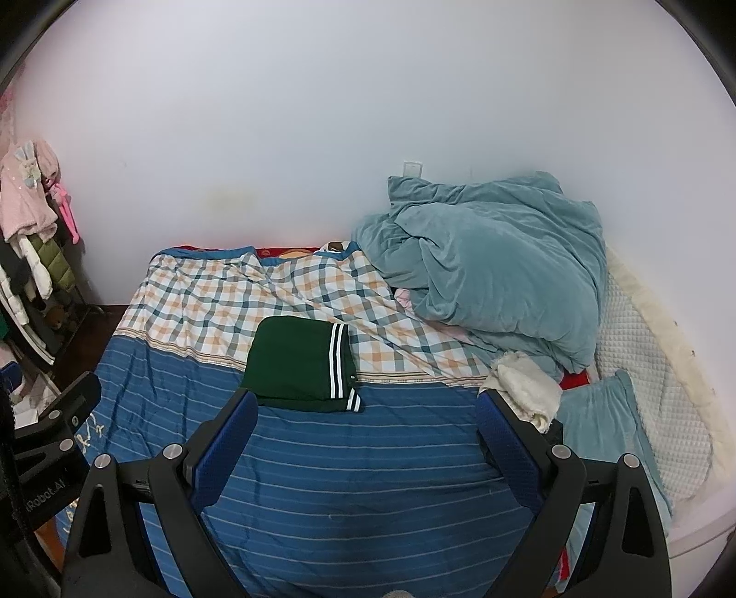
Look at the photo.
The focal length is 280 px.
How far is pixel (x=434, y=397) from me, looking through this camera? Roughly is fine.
94 cm
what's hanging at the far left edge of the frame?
clothes on a rack
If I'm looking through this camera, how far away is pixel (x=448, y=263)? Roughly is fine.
96 cm
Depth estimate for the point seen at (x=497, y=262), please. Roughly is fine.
93 cm
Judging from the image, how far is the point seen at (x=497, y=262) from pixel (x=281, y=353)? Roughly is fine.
84 cm
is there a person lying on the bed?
No, there's nobody on the bed.
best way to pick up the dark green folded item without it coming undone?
slide under it and support the whole stack
